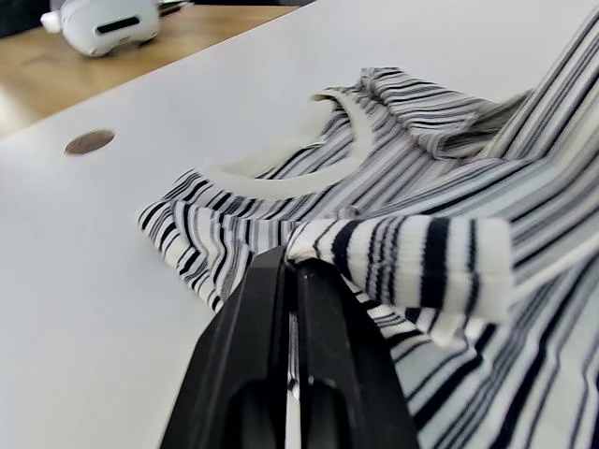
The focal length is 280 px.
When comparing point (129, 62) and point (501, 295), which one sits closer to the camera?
point (501, 295)

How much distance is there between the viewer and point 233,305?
0.064m

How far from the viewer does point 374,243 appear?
2.73 inches

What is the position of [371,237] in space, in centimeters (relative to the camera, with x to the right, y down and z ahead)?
(1.7, -0.1, 7.1)

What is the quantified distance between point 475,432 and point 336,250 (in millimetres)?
85

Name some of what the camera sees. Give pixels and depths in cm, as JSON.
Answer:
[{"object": "cream collar", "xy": [280, 178], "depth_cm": 20.3}]

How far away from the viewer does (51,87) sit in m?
0.432

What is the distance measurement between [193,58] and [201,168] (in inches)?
12.54

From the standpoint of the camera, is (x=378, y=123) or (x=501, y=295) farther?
(x=378, y=123)

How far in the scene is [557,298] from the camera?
123 mm

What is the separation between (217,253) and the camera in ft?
0.500

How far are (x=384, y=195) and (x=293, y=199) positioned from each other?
5.9cm

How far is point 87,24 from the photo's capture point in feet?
1.513

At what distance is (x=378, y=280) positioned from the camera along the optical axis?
6.9cm

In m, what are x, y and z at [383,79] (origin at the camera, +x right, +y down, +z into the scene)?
(0.074, -0.148, 0.260)

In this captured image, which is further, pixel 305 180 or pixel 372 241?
pixel 305 180

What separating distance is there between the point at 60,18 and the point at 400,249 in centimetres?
69.7

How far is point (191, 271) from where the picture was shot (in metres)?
0.157
